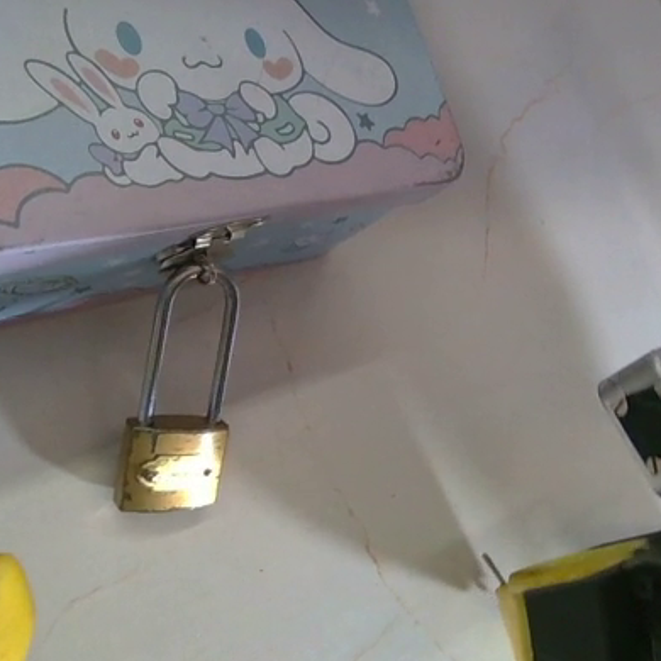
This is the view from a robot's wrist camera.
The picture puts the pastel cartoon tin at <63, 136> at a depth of 5.4 inches.
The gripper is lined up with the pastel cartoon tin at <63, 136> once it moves 2.4 inches to the left and 1.9 inches up.
